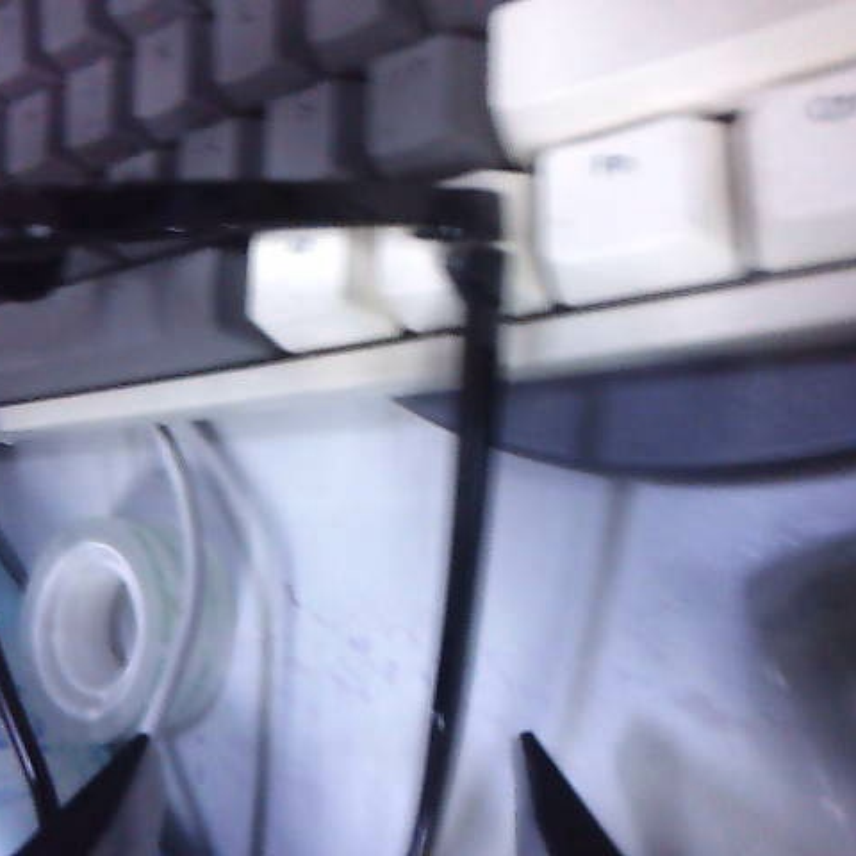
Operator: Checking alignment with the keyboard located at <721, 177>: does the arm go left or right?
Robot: right
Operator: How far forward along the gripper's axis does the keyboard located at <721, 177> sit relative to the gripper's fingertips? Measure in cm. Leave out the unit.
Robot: 2.8
